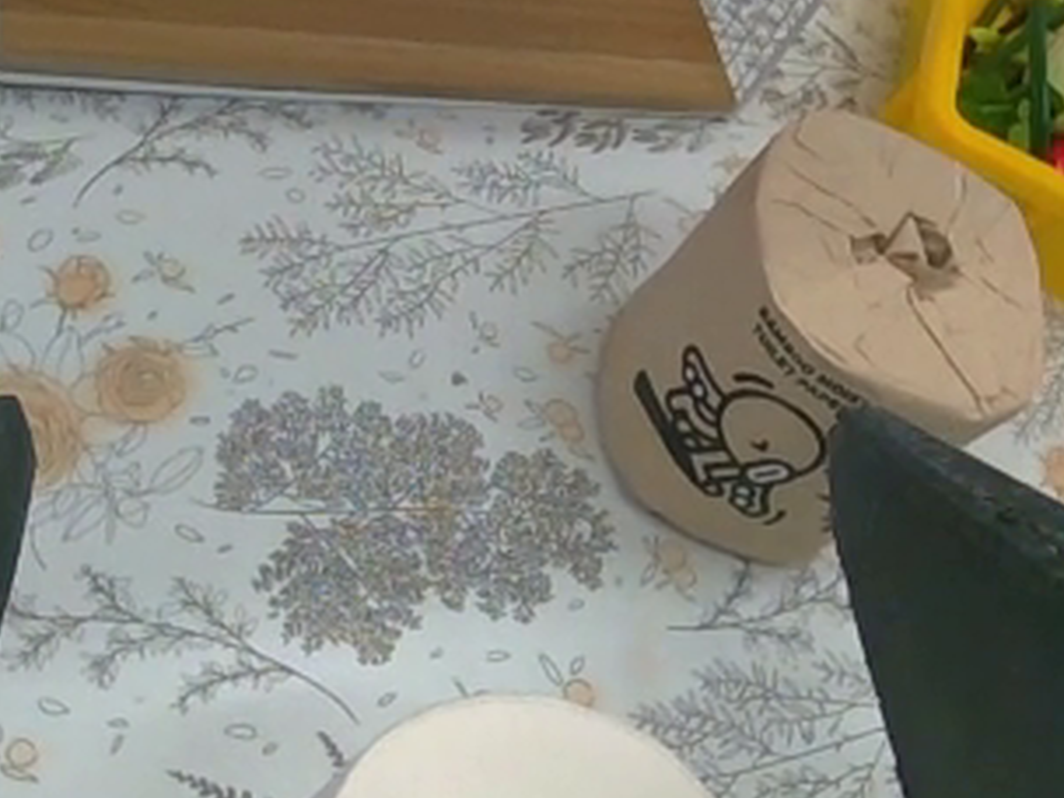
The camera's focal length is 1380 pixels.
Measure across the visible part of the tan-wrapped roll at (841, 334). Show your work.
Real size ≈ 14.5 cm
Endpoints: (676, 523), (979, 179)
Apparent size = √((979 - 676)² + (523 - 179)²) = 458 px
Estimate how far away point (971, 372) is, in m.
0.39
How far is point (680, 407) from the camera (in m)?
0.43
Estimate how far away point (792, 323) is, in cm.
37.8
